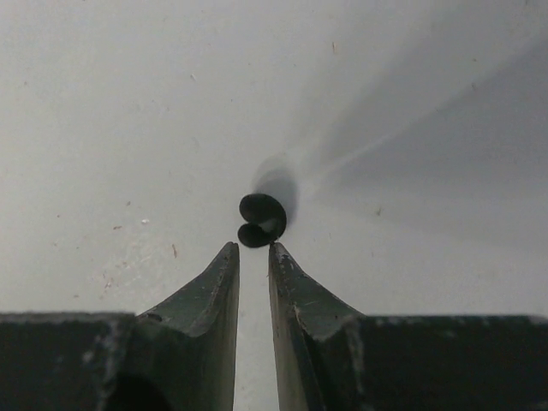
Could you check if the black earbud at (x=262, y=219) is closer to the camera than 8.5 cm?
Nope.
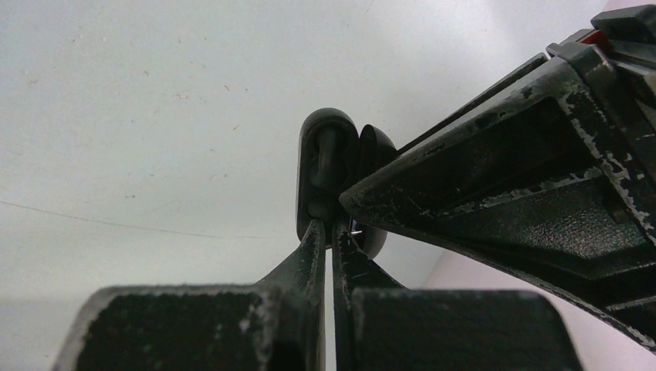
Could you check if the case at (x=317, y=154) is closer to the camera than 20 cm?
Yep.
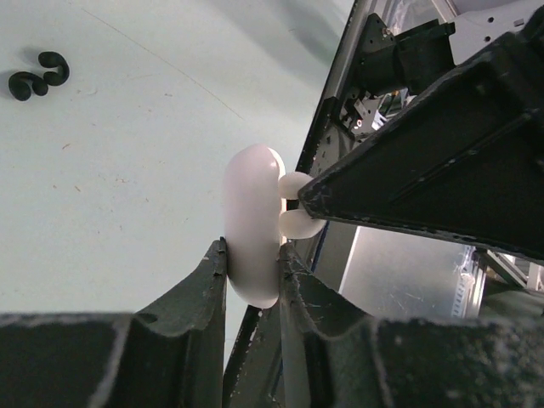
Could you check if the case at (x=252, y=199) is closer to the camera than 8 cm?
Nope.
